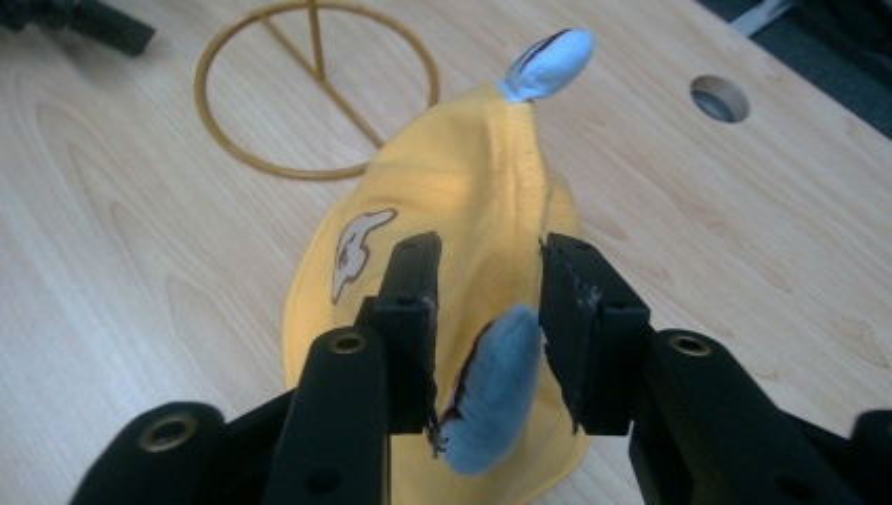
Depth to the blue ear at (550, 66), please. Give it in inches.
roughly 6.1 inches
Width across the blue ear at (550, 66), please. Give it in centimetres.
roughly 1.8 centimetres
